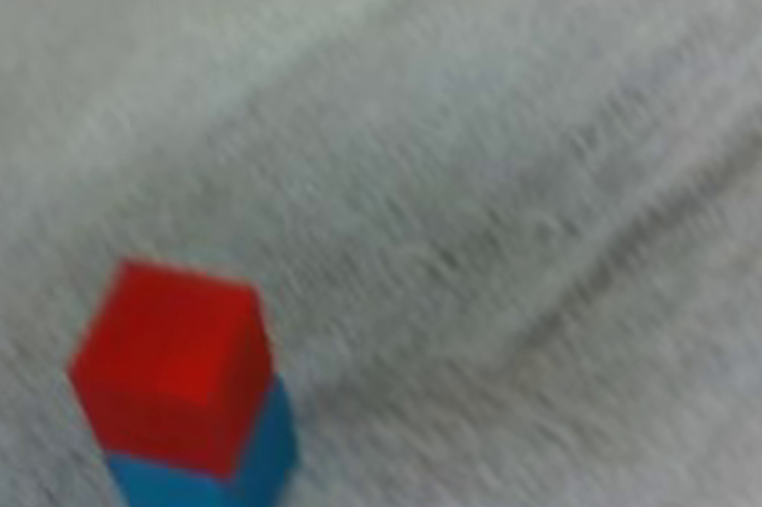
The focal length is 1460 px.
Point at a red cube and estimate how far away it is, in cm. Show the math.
Location: (171, 371)
Endpoints: (83, 345), (267, 391)
Size in pixels = √((267 - 83)² + (391 - 345)²) = 190 px
Actual size ≈ 5.4 cm
Depth = focal length · actual size / size in pixels = 1460 · 5.4 / 190 = 41.5 cm
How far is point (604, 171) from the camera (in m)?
0.51
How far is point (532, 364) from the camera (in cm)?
46.6
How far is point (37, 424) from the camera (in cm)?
46.8
